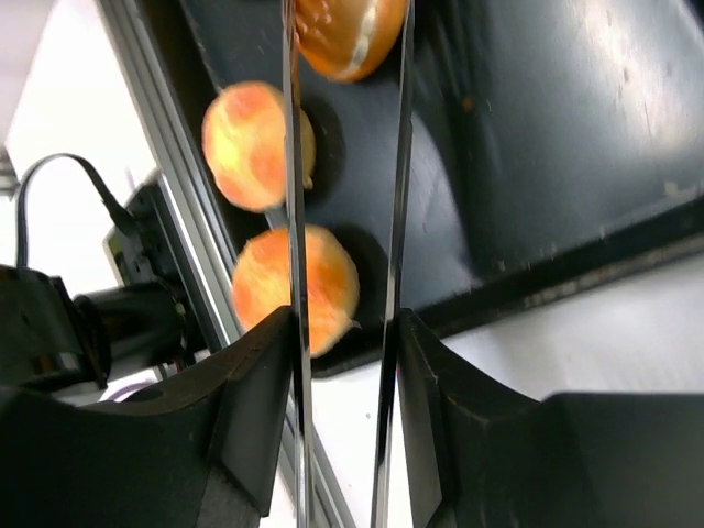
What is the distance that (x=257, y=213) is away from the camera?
0.832 feet

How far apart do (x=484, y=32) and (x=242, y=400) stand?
0.16 meters

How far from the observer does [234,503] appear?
0.08 m

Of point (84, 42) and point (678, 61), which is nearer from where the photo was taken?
point (678, 61)

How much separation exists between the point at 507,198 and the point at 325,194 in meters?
0.10

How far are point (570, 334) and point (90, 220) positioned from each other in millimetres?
414

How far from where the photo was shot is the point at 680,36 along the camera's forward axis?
0.13 meters

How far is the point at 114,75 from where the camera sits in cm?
33.3

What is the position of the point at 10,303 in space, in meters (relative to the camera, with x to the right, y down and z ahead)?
(-0.182, 0.022, 0.220)

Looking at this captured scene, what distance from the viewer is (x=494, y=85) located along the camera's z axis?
0.17 meters

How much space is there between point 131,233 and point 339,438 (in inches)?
8.62

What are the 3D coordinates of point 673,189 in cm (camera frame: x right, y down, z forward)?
(10.2, -2.3, 14.0)

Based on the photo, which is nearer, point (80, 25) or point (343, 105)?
point (343, 105)

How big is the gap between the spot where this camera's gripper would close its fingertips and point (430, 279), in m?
0.06

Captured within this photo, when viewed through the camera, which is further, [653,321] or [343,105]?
[343,105]

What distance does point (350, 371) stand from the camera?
21.0 cm

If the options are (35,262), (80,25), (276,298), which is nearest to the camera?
(276,298)

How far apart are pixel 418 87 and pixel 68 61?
35.3cm

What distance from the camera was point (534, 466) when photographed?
3.3 cm

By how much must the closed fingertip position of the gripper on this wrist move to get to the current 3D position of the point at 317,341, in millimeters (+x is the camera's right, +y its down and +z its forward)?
(-15, 19, 55)

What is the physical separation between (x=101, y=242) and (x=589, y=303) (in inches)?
15.66

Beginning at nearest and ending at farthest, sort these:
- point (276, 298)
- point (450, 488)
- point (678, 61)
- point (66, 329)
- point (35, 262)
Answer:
point (450, 488) → point (678, 61) → point (276, 298) → point (66, 329) → point (35, 262)

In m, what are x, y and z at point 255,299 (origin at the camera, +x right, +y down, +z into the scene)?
(-0.051, 0.019, 0.209)

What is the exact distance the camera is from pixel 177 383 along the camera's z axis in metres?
0.08

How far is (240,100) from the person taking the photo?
0.21m

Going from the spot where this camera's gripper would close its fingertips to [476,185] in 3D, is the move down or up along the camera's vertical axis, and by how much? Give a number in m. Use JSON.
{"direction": "up", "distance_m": 0.051}

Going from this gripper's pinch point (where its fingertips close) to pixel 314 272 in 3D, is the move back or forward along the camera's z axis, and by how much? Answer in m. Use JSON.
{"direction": "forward", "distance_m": 0.049}
